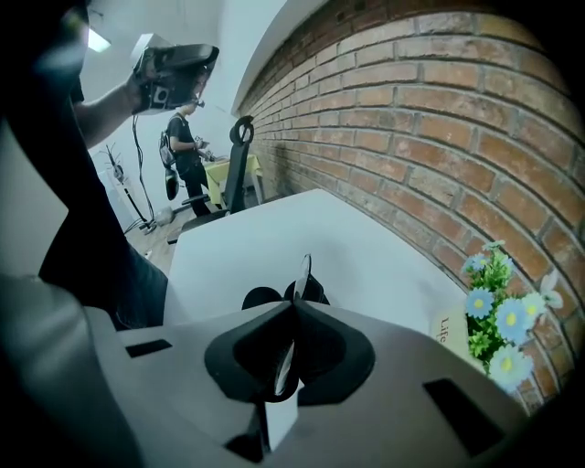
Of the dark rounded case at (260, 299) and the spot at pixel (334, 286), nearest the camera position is the dark rounded case at (260, 299).
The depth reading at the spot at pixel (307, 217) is 17 inches.
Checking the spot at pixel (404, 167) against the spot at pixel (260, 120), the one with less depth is the spot at pixel (404, 167).
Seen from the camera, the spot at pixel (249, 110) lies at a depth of 46 inches.
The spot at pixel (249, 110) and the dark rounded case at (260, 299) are 71 inches apart.
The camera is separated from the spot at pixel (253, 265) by 12 inches.
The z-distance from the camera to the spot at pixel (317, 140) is 20 inches.
